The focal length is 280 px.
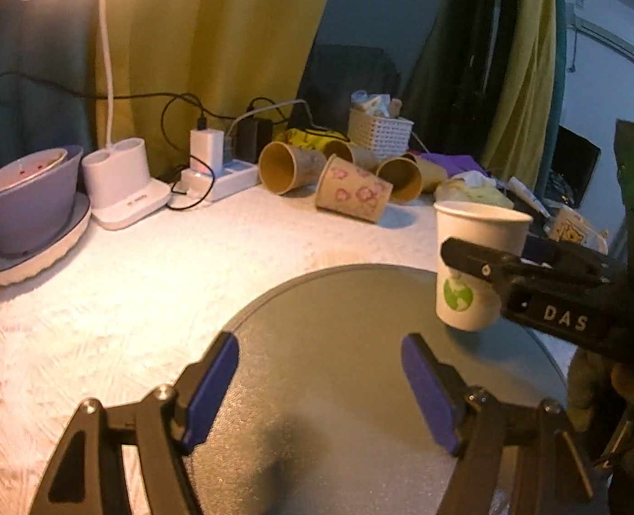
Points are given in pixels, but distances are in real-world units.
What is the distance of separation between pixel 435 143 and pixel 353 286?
41.98 inches

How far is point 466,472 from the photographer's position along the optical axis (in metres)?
0.043

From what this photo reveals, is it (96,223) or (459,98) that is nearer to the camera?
(96,223)

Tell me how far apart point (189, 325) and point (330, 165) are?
0.236m

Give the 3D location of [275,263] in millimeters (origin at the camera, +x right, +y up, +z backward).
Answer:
(-38, -6, -255)

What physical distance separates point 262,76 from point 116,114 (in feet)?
0.717

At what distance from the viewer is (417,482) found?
11.1cm

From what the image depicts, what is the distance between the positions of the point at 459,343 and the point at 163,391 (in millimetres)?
214

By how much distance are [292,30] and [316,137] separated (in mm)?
189

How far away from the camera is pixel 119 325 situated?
0.163m

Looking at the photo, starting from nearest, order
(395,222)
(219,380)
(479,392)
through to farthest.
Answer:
(479,392) < (219,380) < (395,222)

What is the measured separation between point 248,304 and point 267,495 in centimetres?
13.6

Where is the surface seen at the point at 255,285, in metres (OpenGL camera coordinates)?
(-0.051, -0.023, -0.226)

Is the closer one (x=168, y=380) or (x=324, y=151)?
(x=168, y=380)

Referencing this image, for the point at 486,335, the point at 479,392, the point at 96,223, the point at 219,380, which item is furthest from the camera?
the point at 96,223

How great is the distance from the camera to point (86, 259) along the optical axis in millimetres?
208

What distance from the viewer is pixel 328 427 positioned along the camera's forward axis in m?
0.137

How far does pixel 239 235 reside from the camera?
28.5cm

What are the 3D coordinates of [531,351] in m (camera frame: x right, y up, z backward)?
(0.207, -0.088, -0.200)

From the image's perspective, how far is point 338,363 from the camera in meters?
0.175

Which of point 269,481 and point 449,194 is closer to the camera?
point 269,481

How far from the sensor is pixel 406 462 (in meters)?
0.122

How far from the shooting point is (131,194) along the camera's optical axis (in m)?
0.291
